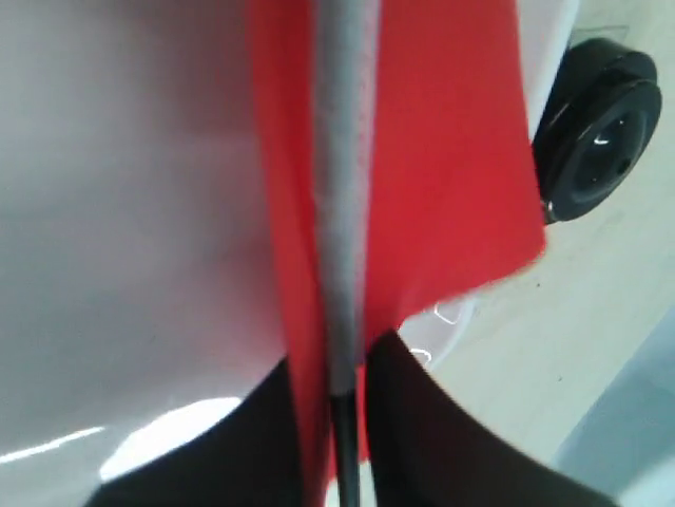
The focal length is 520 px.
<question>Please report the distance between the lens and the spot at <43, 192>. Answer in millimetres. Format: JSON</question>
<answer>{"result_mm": 95}</answer>
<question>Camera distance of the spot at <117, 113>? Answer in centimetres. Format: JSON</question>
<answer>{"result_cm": 9.5}</answer>
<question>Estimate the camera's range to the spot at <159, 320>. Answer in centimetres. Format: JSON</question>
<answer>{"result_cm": 12.9}</answer>
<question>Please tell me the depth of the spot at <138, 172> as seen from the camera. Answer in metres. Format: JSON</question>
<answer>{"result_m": 0.104}</answer>
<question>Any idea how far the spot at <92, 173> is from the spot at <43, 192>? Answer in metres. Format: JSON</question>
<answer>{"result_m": 0.009}</answer>
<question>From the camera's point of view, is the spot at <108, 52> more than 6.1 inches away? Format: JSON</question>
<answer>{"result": false}</answer>
